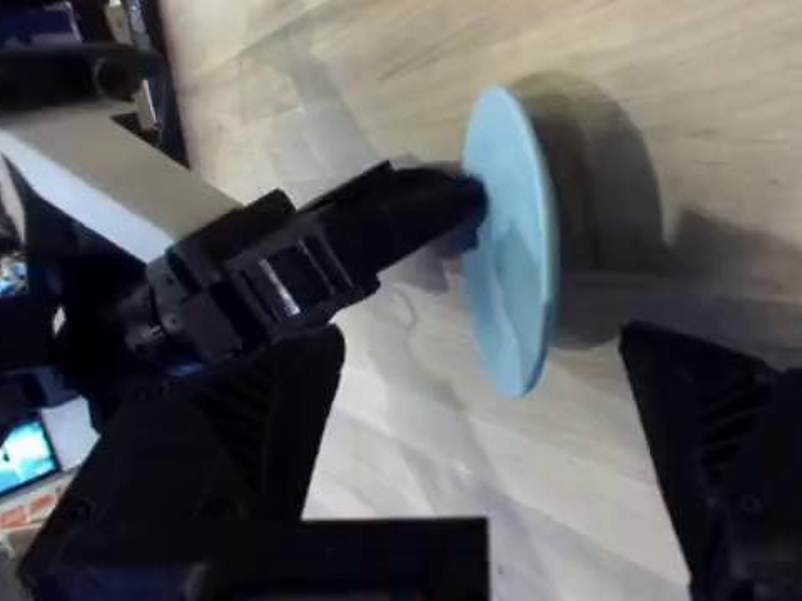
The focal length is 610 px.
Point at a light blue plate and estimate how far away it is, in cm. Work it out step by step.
Pixel: (512, 261)
Edge pixels: (511, 94), (511, 394)
Size in the image = 394 - 94 = 300 px
True size ~ 10.7 cm
Distance = focal length * true size / size in the image = 610 * 10.7 / 300 = 21.8 cm
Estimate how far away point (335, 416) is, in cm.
51.5
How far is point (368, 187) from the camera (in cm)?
27.1
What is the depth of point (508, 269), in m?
0.233
